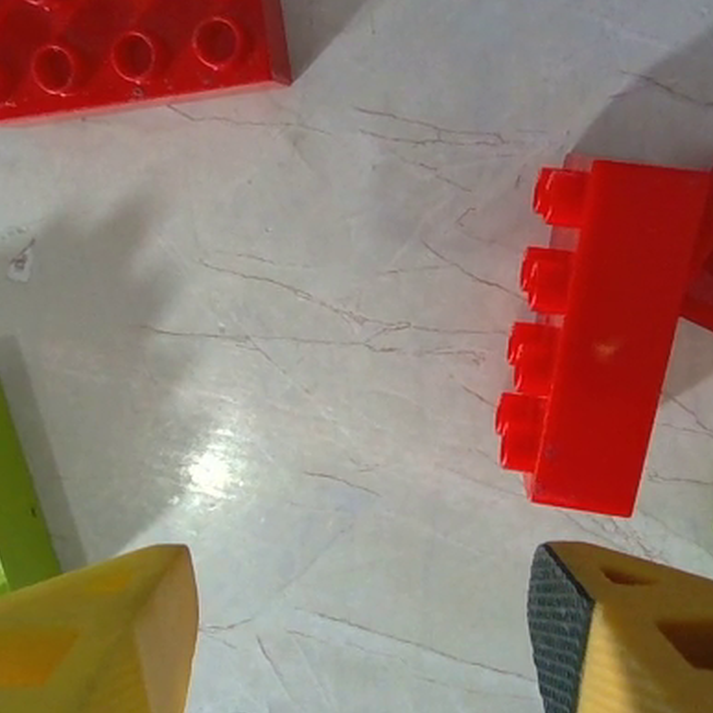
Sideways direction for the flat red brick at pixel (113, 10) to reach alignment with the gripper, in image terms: right.
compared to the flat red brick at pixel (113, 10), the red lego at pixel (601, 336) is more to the right in this shot.
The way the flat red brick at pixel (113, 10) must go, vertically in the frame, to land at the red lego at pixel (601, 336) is down.
